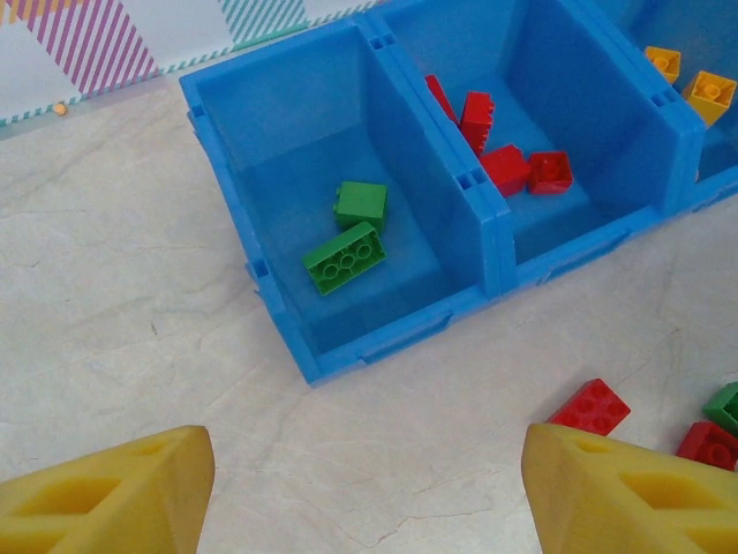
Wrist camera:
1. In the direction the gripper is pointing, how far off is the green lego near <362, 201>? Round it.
30cm
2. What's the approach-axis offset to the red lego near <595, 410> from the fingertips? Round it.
19cm
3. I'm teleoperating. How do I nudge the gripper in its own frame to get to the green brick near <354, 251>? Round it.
left: 1cm, down: 7cm and forward: 27cm
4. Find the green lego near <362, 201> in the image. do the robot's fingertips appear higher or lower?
lower
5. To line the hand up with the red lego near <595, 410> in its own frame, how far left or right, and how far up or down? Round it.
right: 17cm and down: 16cm
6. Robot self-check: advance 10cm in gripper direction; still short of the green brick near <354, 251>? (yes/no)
yes
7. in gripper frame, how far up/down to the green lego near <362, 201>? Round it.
down: 4cm
